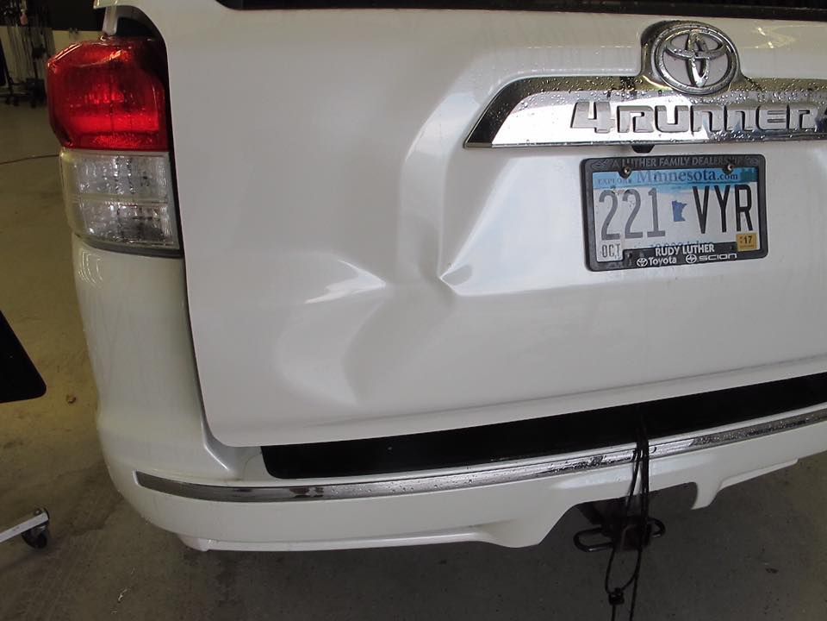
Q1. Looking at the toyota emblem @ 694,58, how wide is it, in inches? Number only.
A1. 6.0

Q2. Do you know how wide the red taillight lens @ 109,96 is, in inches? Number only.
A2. 8.0

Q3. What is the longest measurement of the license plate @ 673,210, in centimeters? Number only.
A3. 31.5

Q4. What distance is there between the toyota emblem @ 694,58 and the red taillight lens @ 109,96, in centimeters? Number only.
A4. 98.2

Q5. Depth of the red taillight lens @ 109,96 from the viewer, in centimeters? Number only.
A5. 173.6

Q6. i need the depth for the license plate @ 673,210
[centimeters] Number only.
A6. 184.2

